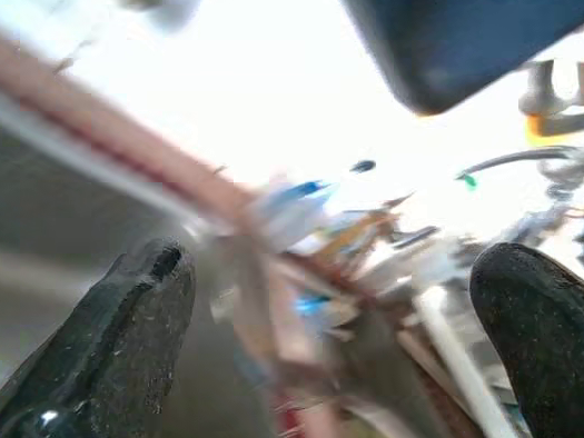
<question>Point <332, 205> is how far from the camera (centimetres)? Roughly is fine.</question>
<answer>approx. 53 cm</answer>
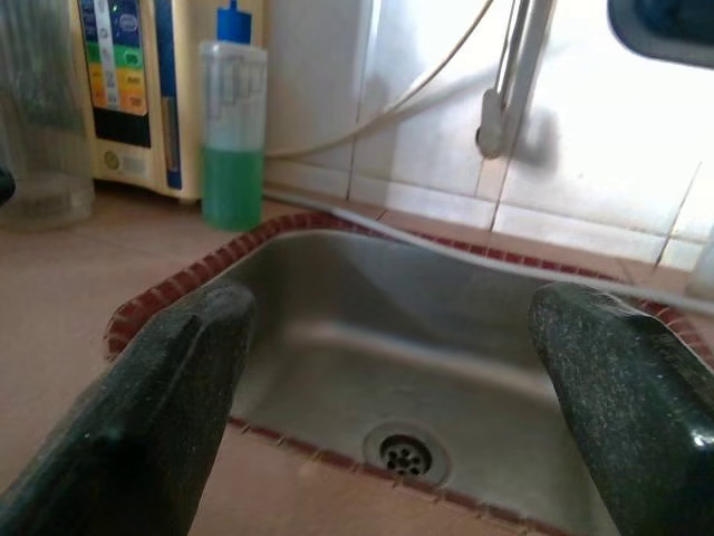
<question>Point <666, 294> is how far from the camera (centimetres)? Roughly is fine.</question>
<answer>approx. 43 cm</answer>
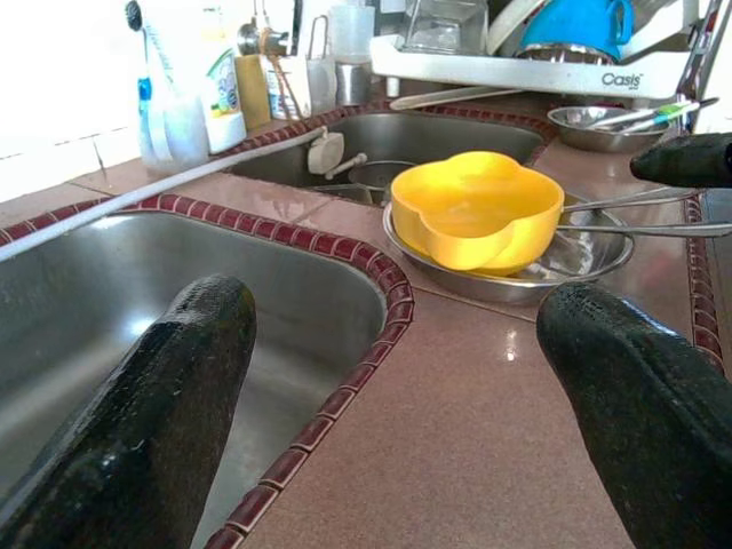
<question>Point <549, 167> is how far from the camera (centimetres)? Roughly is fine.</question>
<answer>approx. 51 cm</answer>
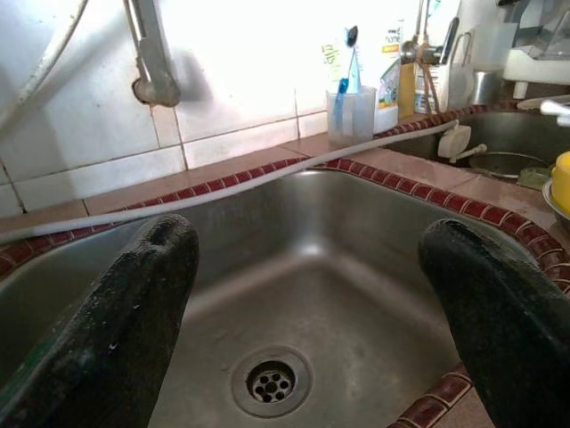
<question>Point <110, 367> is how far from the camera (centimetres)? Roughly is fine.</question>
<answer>approx. 6 cm</answer>
